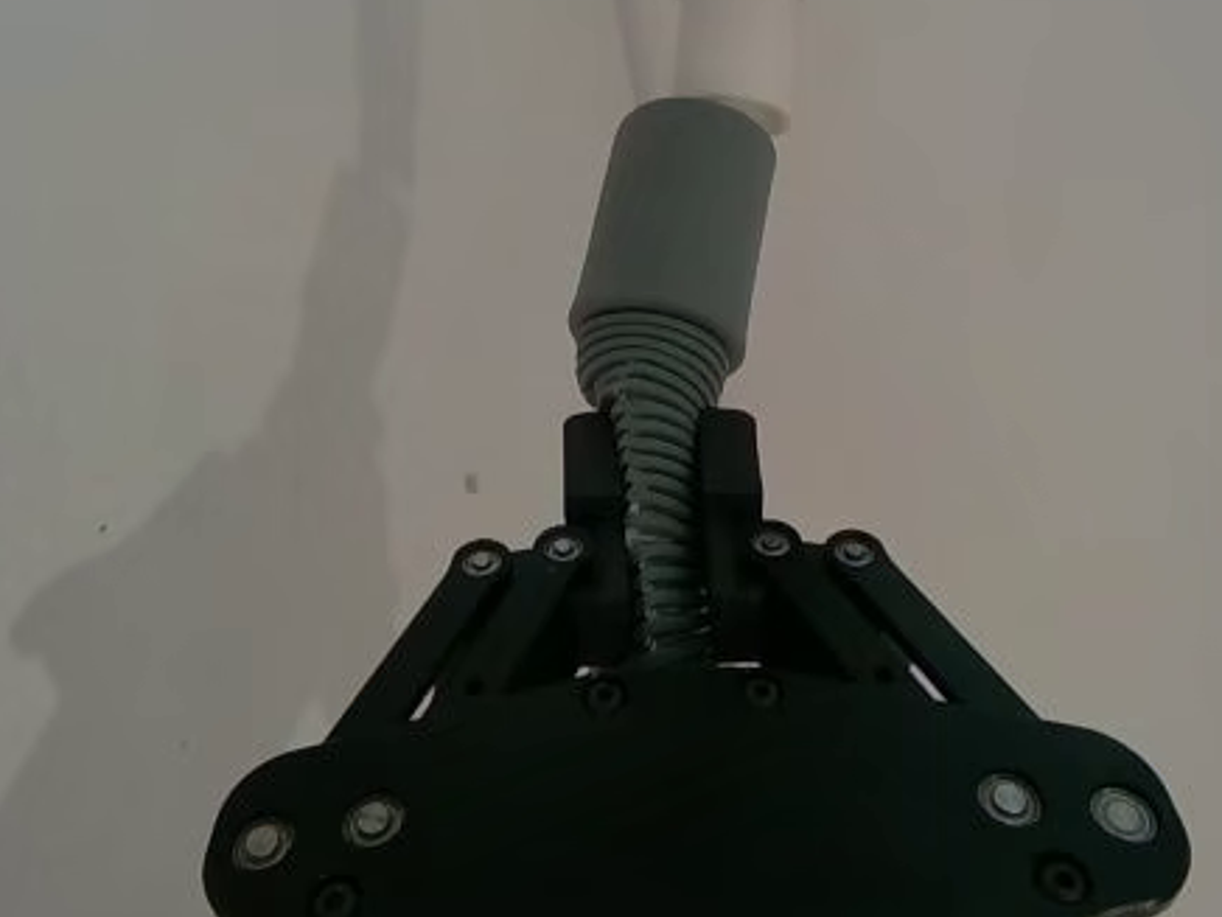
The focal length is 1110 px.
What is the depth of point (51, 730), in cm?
17.3
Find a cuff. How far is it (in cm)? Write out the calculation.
Location: (674, 245)
Edges: (598, 207), (762, 247)
Span in pixels = √((762 - 598)² + (247 - 207)²) = 169 px
Real span ≈ 2.8 cm
Depth = focal length × real span / span in pixels = 1110 × 2.8 / 169 = 18.4 cm
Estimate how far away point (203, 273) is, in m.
0.219
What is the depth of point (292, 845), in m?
0.106
